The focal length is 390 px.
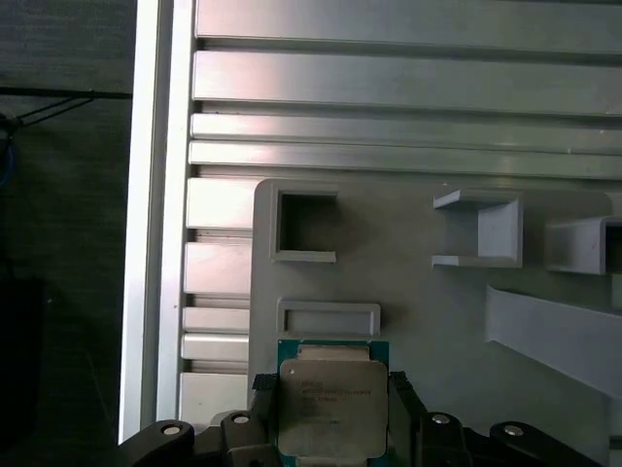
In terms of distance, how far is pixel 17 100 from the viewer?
1027 millimetres

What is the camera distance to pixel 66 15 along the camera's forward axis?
1.11m

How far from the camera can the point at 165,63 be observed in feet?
0.79

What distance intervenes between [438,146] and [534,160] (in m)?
0.06

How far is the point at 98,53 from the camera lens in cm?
111.1

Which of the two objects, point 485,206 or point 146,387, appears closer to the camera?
point 485,206

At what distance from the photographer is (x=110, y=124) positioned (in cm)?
110.3

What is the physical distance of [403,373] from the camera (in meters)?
0.15

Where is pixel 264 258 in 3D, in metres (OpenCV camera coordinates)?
(-0.026, 0.012, 0.230)

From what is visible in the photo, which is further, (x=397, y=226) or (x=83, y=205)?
(x=83, y=205)

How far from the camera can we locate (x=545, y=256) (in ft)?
0.76

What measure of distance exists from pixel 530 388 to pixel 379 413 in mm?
134

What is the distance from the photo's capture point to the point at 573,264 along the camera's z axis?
209 millimetres

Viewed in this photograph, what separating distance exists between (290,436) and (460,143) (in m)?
0.19

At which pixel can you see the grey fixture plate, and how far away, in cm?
(417, 321), 22.9 cm

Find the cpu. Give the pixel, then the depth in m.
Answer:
[331,416], 0.149 m

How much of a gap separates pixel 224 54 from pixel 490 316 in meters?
0.23

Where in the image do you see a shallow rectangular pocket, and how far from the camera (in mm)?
(329, 318), 219 mm

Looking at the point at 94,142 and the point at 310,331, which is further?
the point at 94,142

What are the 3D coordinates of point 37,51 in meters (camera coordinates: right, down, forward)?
(-0.792, -0.543, 1.112)
